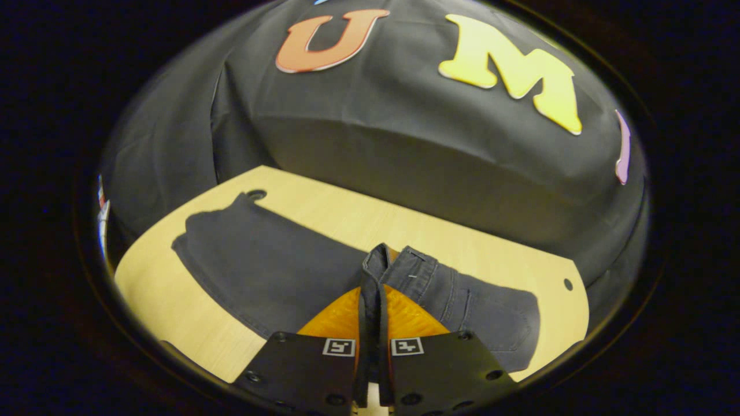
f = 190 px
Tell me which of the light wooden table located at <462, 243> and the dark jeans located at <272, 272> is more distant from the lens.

light wooden table

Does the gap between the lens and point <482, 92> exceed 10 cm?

yes

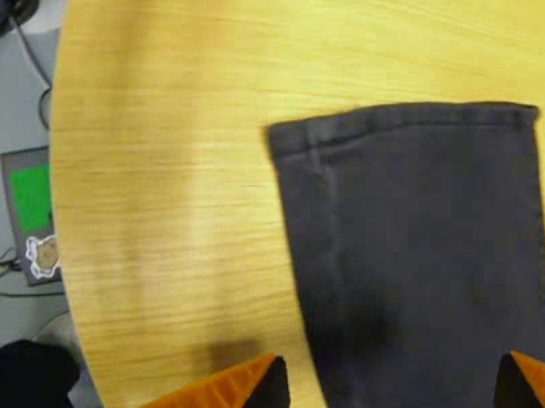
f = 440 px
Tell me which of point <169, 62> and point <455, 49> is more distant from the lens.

point <455, 49>

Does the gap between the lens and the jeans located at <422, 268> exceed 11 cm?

yes

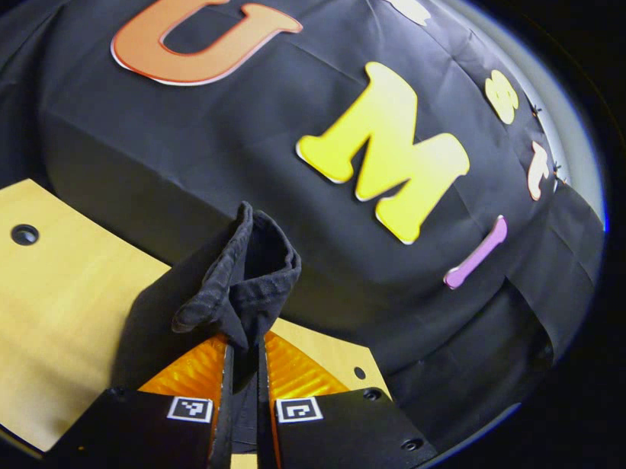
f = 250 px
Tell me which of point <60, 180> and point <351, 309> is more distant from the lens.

point <351, 309>

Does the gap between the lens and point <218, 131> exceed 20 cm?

yes

